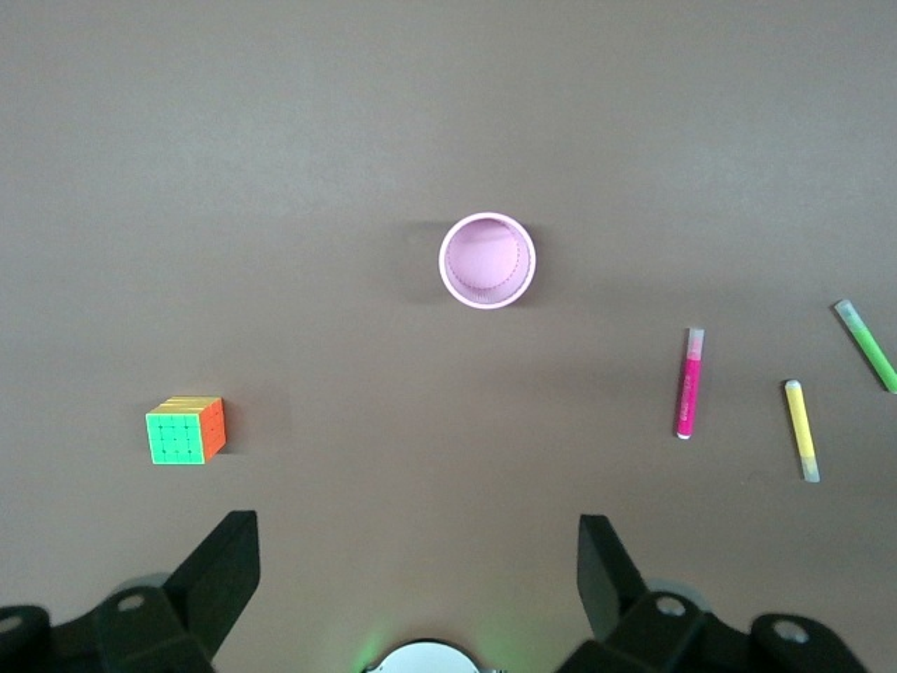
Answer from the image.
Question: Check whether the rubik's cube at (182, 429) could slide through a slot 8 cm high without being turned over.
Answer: Yes.

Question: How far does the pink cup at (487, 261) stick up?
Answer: 7.3 cm.

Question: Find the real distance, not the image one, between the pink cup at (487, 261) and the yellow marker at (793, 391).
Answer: 38.5 cm.

